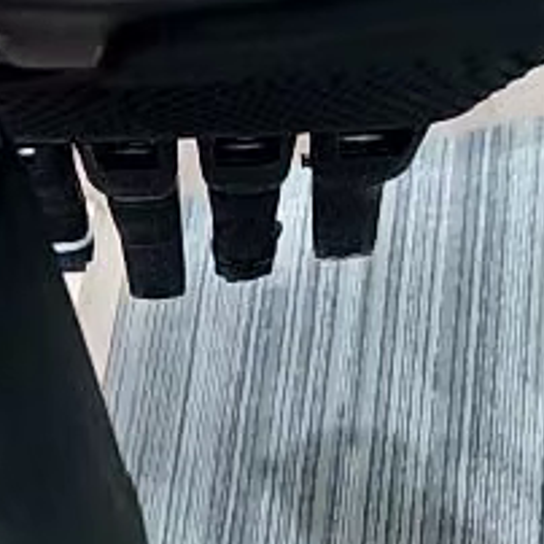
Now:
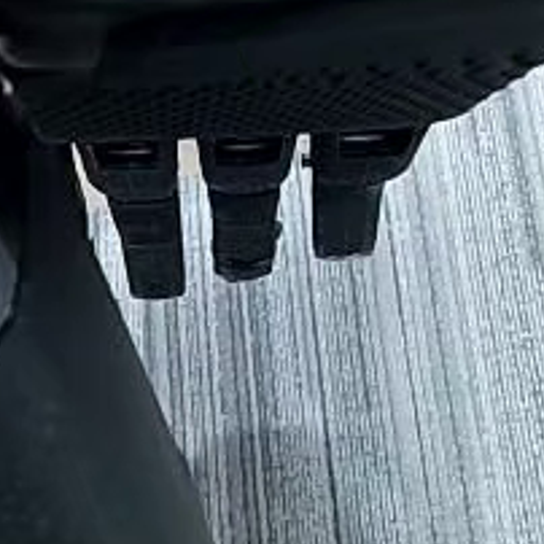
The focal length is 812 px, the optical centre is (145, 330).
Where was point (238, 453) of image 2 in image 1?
[443, 432]
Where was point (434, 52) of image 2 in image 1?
on the gripper
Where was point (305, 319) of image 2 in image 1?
[542, 305]
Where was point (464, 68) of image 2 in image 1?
on the gripper
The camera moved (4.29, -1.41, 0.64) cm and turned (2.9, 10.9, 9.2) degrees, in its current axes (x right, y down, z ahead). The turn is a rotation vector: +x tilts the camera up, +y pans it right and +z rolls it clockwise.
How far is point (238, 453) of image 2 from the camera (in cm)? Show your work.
Match in image 1: (443, 432)
Lens distortion: small
Corrected for the turn = (443, 432) rotated by (-2.9, -10.9, -9.2) degrees = (294, 433)
Parallax in x = 294 - 238 = 56 px
Pixels from centre = 294 - 145 = 149 px
Depth = (focal length * move right - pixels from centre * move ahead) / parallax = (812 * 4.29 - 149 * 0.64) / 56 = (3483.48 - 95.36) / 56 = 3388.12 / 56 = 60.5 cm
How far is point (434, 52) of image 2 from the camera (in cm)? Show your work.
Match in image 1: it moves with the camera, so can't triangulate
Depth ~ 6.1 cm
